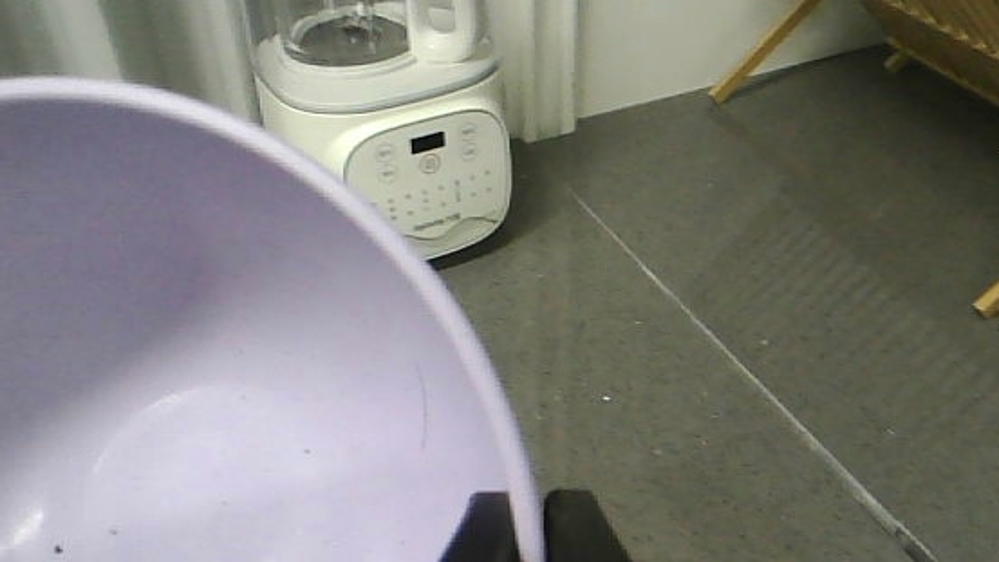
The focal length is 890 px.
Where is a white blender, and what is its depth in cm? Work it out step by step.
Location: (376, 67)
Endpoints: (261, 104), (496, 68)
Apparent size = √((496 - 261)² + (104 - 68)²) = 238 px
Physical size ≈ 20.6 cm
Depth = focal length · physical size / apparent size = 890 · 20.6 / 238 = 77.0 cm
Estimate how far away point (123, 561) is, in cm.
17.0
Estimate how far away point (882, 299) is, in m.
0.770
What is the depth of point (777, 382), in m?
0.694
